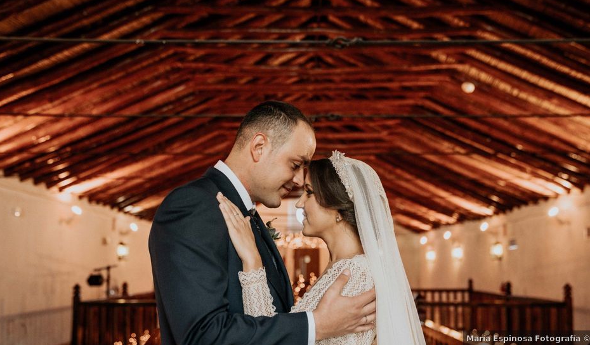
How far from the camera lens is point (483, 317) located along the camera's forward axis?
13559 mm

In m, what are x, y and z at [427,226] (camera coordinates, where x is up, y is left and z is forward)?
(-2.01, -4.97, 24.67)

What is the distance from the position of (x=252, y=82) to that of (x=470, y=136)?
13.7ft

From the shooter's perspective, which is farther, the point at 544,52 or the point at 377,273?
the point at 544,52

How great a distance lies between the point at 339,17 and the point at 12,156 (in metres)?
5.55

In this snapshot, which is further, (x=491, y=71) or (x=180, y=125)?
(x=180, y=125)

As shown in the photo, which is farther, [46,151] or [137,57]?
[46,151]

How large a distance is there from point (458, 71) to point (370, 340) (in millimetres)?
8361

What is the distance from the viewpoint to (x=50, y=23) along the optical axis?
22.9ft

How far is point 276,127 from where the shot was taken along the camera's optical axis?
227cm

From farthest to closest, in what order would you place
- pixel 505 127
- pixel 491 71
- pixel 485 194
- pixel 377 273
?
pixel 485 194 > pixel 505 127 > pixel 491 71 > pixel 377 273

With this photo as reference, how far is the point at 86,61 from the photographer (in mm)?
8104

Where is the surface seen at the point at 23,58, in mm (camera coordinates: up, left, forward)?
(1303, 3102, 7519)

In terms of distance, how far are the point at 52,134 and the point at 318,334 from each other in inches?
354

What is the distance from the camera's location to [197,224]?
6.49ft

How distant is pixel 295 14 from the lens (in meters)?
8.19

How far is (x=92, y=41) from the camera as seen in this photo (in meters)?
5.40

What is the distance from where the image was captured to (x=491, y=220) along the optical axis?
58.7 ft

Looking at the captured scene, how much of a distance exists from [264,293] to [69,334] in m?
13.3

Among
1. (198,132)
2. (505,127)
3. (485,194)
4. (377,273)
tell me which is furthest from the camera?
(485,194)

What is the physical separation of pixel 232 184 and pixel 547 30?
240 inches

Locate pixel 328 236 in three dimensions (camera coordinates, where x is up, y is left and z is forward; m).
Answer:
(-0.29, -0.15, 2.99)

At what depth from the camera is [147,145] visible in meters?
12.9
